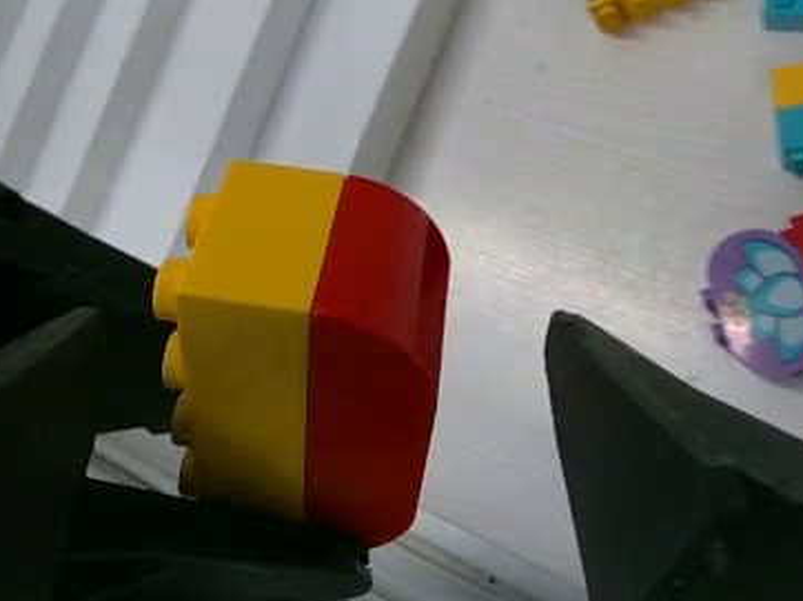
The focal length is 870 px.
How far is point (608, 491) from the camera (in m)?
0.114
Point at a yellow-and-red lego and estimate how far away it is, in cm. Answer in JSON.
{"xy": [305, 300], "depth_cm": 12.0}
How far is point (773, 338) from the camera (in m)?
0.360
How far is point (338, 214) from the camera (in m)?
0.133
